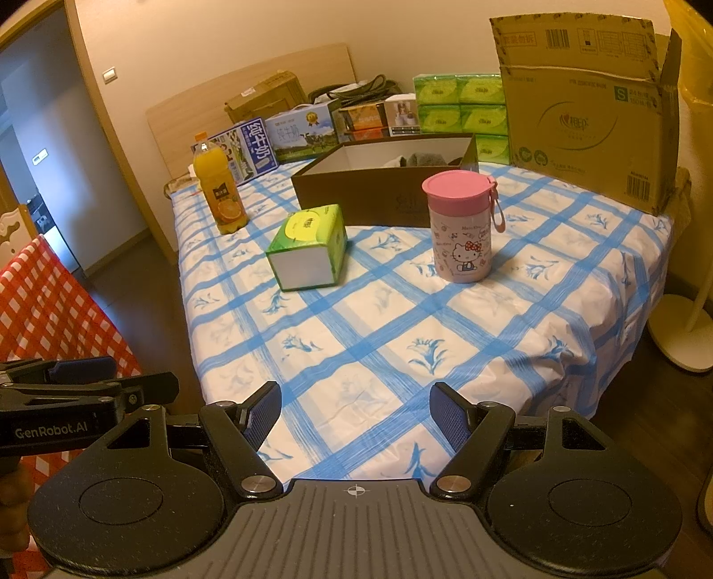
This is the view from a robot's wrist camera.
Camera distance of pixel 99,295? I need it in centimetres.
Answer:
210.8 centimetres.
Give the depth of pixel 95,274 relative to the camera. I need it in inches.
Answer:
98.6 inches.
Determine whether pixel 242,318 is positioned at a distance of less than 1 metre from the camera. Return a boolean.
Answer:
True
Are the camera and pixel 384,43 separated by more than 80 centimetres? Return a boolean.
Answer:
True
